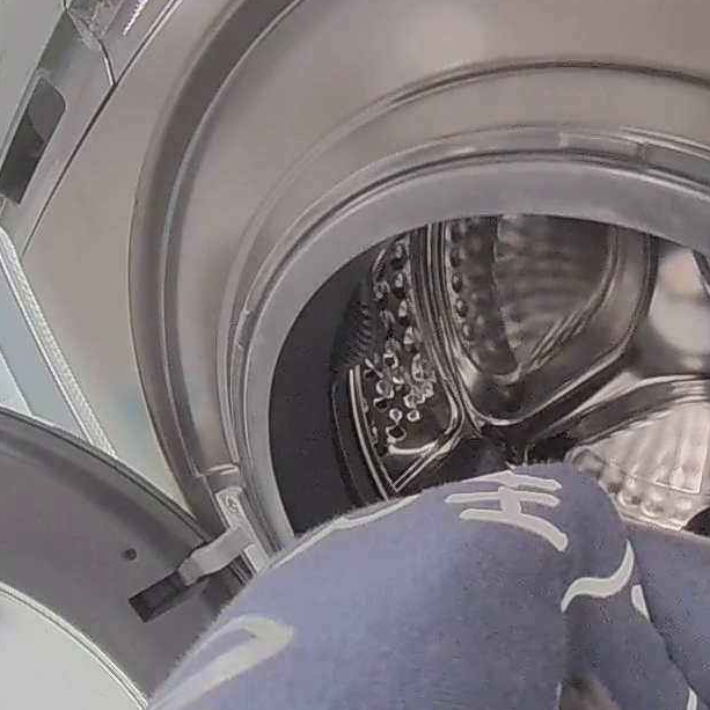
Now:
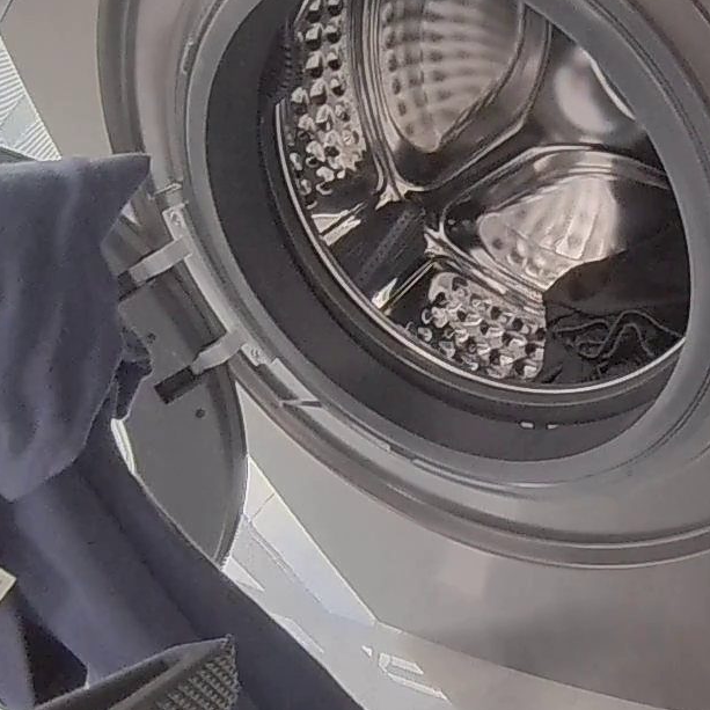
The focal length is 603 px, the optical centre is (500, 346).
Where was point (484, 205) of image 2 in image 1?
[577, 437]
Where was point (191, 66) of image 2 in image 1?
[249, 340]
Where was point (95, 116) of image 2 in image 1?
[133, 375]
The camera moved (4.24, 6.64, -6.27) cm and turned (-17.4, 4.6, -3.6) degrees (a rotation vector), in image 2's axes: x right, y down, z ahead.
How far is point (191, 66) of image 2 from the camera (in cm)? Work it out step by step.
In image 1: (249, 340)
Lens distortion: too large to triangulate
Estimated depth ≈ 27.7 cm
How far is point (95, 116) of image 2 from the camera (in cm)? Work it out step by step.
In image 1: (133, 375)
Lens distortion: too large to triangulate
Estimated depth ≈ 33.6 cm
